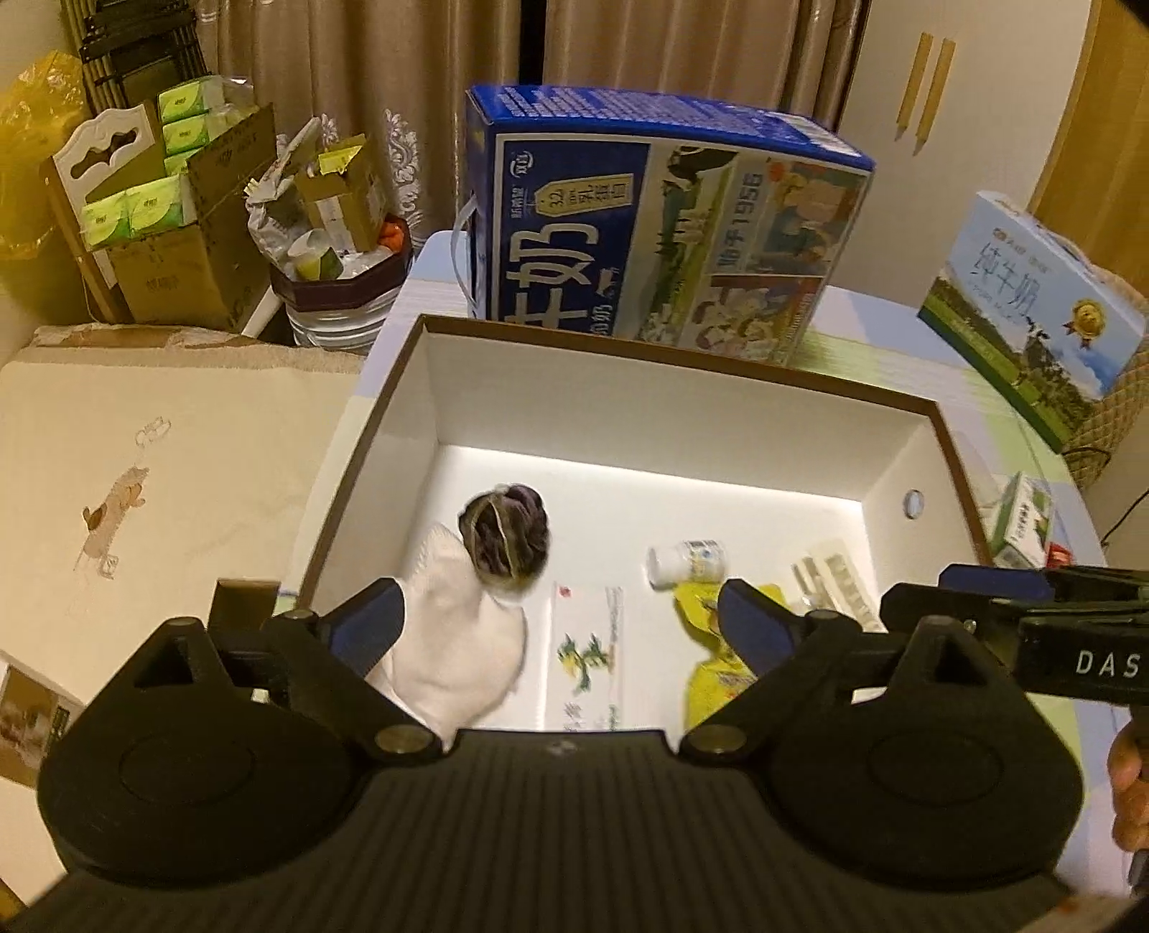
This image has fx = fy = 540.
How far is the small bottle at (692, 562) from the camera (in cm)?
34.2
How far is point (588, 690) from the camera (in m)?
0.26
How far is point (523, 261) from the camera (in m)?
0.31
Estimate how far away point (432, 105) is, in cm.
119.9
